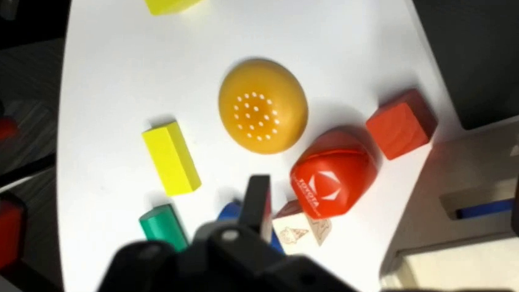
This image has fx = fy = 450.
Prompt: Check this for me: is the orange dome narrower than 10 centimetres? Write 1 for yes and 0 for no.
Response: 1

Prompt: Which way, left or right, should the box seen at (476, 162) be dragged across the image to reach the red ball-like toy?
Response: left

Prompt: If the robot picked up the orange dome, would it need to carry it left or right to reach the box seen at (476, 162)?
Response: right

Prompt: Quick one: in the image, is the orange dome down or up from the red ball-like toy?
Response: up

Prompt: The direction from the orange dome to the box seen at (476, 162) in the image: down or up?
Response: down

